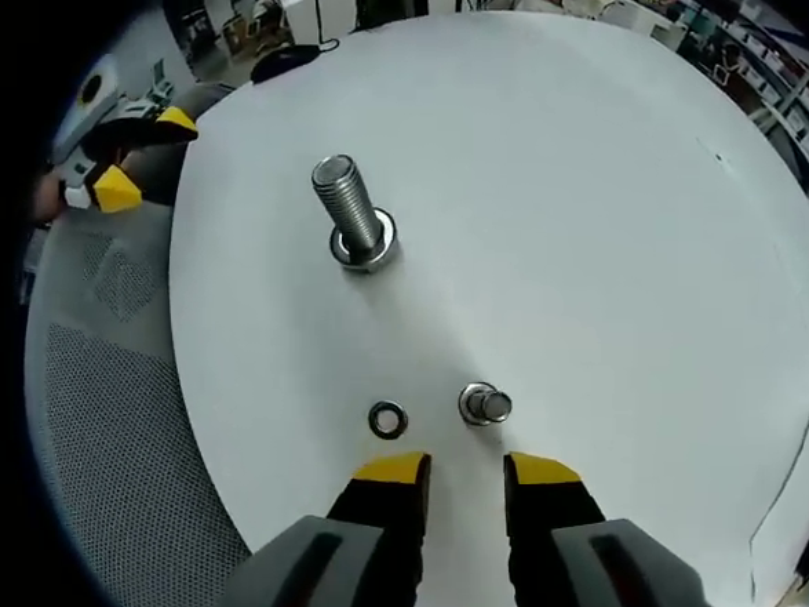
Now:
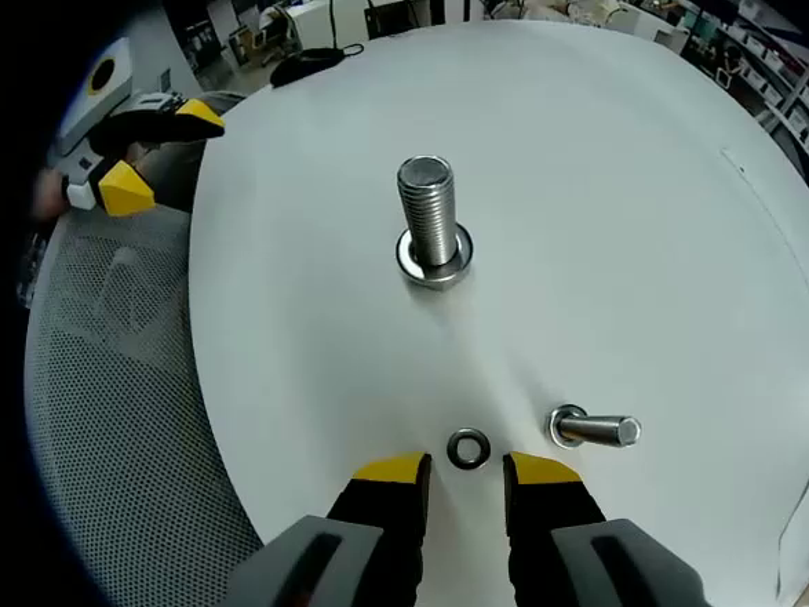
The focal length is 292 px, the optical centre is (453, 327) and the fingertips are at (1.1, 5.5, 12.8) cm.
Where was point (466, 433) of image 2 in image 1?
[387, 406]
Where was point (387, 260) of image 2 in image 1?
[329, 247]
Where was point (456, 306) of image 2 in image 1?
[386, 288]
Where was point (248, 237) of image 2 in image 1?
[219, 232]
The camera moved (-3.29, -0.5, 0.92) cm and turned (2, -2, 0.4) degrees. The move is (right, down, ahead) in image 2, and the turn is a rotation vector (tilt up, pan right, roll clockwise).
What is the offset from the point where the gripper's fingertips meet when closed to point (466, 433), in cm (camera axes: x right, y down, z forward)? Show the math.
Same point in image 1: (387, 406)
Lens distortion: small
Without the rotation = (387, 406) rotated by (-2, 2, -0.4) degrees = (398, 417)
Shift in x = 398 − 466 = -68 px
Pixels from centre = 398 − 453 = -55 px
Depth = (focal length × move right − pixels from centre × move ahead) / shift = (292 × (-3.29) − (-55) × 0.92) / (-68) = (-960.68 − (-50.6)) / (-68) = -910.08 / (-68) = 13.4 cm
Right of the camera ≈ 0.6 cm
Down from the camera ≈ 5.1 cm
From the fingertips = (right, down, depth) − fingertips = (0.6, 5.1, 13.4) − (1.1, 5.5, 12.8) = (-0.5, -0.4, 0.6) cm
Is that point where the fingertips would close? maybe
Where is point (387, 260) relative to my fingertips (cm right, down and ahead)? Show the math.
Same point in image 1: (329, 247)
Lens distortion: too large to triangulate
Depth ≈ 15.4 cm
Right of the camera ≈ -3.6 cm
Down from the camera ≈ -3.7 cm
From the fingertips = (right, down, depth) − fingertips = (-3.6, -3.7, 15.4) − (1.1, 5.5, 12.8) = (-4.7, -9.2, 2.6) cm
Is that point where the fingertips would close? no
